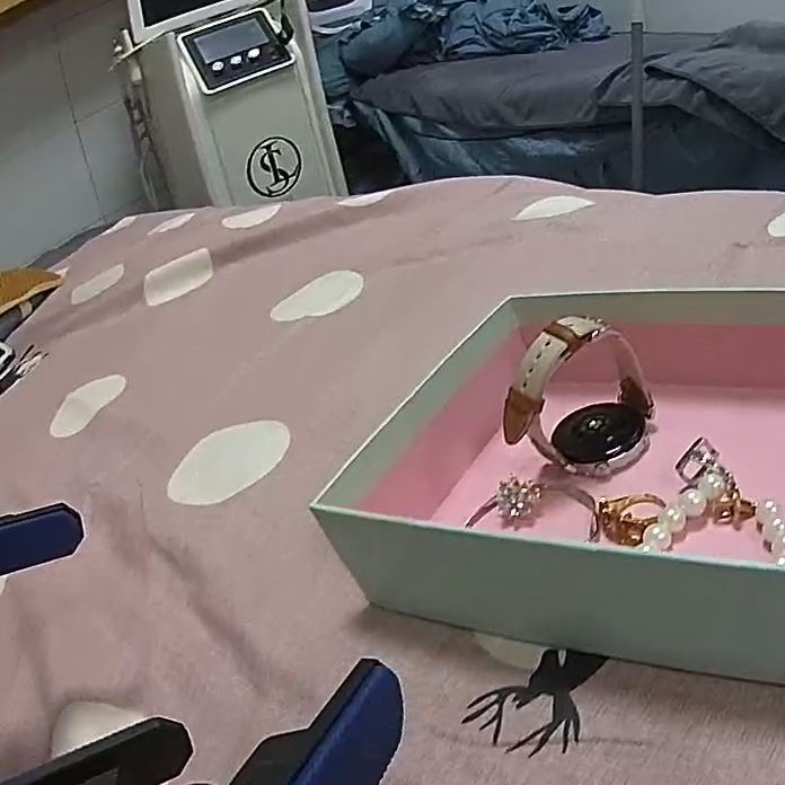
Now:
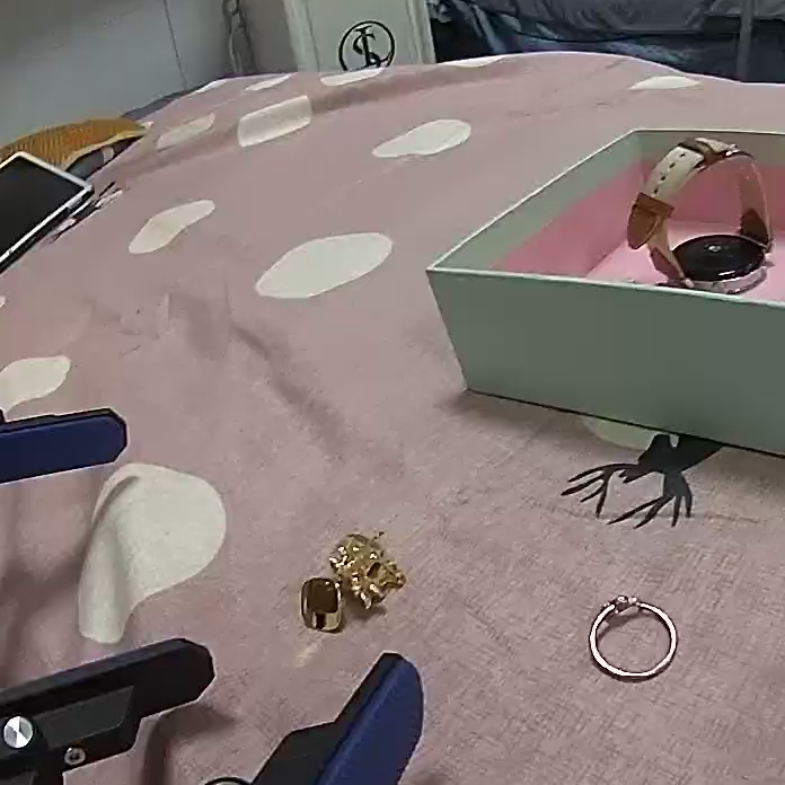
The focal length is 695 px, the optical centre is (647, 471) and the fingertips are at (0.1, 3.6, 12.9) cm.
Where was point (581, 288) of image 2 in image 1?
[453, 534]
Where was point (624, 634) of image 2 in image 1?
out of view
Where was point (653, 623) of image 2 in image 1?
out of view
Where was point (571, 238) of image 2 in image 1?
[450, 435]
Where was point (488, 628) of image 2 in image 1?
out of view
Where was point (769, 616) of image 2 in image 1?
out of view
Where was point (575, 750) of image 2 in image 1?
out of view
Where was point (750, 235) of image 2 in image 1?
[630, 402]
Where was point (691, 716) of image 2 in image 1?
out of view
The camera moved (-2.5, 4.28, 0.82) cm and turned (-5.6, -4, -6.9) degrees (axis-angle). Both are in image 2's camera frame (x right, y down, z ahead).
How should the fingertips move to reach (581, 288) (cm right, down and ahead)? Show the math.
Match in image 1: (453, 534)
Lens distortion: small
With the camera's turn undone = (453, 534) rotated by (5.6, 4, 6.9) degrees = (503, 445)
Shift in y = 445 - 288 = 157 px
Pixels from centre = 445 - 471 = -26 px
Depth = (focal length × move down - pixels from centre × move ahead) / shift = (695 × 4.28 - (-26) × 0.82) / 157 = (2974.6 - (-21.32)) / 157 = 2995.92 / 157 = 19.1 cm
Right of the camera ≈ -1.9 cm
Down from the camera ≈ -5.2 cm
Offset = (right, down, depth) - fingertips = (-1.9, -5.2, 19.1) - (0.1, 3.6, 12.9) = (-2.0, -8.8, 6.2) cm
Between the fingers? no
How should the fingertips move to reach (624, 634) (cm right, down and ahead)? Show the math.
Match in image 1: out of view, so can't triangulate
Estimated depth ≈ 15.4 cm
Right of the camera = (x - centre x) × depth / focal length = (624 - 647) × 15.4 / 695 = -0.5 cm
Down from the camera = (y - centre y) × depth / focal length = (634 - 471) × 15.4 / 695 = 3.6 cm
Offset = (right, down, depth) - fingertips = (-0.5, 3.6, 15.4) - (0.1, 3.6, 12.9) = (-0.6, 0.0, 2.5) cm
Between the fingers? no
